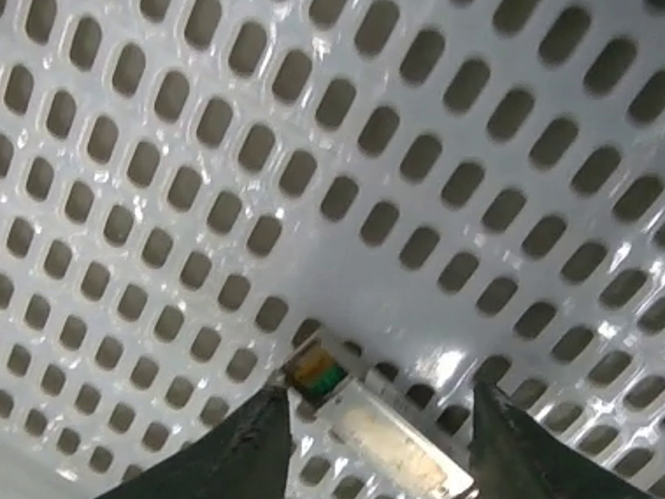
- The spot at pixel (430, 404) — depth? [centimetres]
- About 15.0 centimeters.
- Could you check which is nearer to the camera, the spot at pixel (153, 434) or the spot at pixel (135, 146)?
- The spot at pixel (135, 146).
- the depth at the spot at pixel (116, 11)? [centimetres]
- About 13.5 centimeters.
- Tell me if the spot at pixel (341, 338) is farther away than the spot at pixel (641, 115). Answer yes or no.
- Yes.
